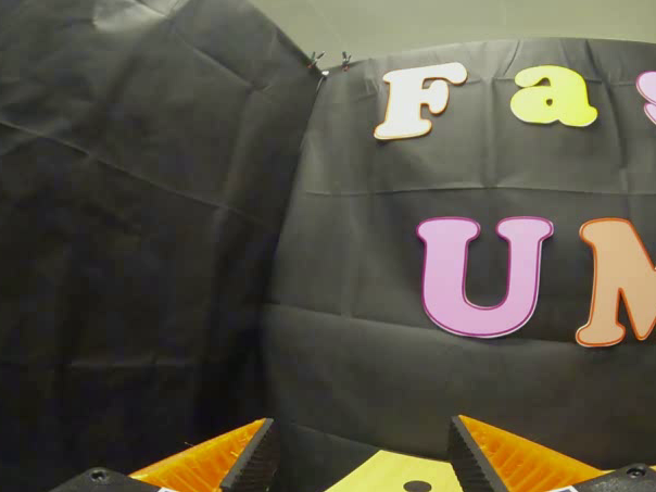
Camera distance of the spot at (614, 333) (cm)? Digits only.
49.3
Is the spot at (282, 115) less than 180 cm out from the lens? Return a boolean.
True
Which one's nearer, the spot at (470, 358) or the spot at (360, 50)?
spot at (470, 358)
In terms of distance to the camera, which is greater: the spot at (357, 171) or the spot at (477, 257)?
spot at (357, 171)
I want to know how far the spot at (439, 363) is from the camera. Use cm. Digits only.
65.0
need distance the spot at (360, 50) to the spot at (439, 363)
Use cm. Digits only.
123.8
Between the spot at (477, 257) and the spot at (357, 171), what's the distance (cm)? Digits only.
42.5
